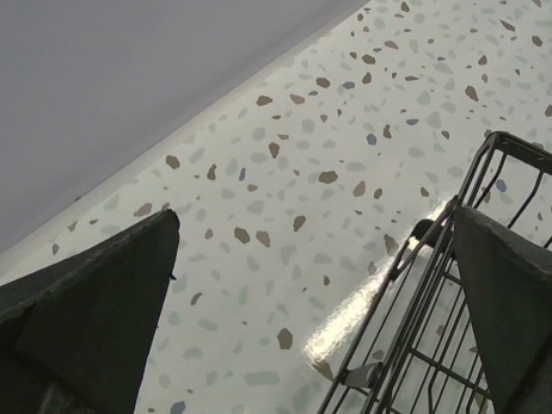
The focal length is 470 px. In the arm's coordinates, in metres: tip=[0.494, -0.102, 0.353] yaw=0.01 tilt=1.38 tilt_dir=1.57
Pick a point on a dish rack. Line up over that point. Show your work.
Dish rack: at (404, 337)
Where the gripper would land: (320, 346)
Gap right in the picture ≈ 0.042 m
Gap up in the picture ≈ -0.023 m
Picture right, in the arm's axes = (cos(yaw), sin(yaw)) = (cos(0.01), sin(0.01)) = (1.000, 0.010)
Picture up, in the arm's axes = (-sin(yaw), cos(yaw)) = (-0.010, 1.000)
Move = gap right × picture right + gap up × picture up = 0.042 × (1.000, 0.010) + (-0.023) × (-0.010, 1.000) = (0.042, -0.023) m
Goal = tip + move = (0.494, -0.102) + (0.042, -0.023) = (0.536, -0.125) m
Length of the move = √(0.042² + (-0.023)²) = 0.048 m
Already lined up (within 0.02 m)? 0.048 ≥ 0.02, so no
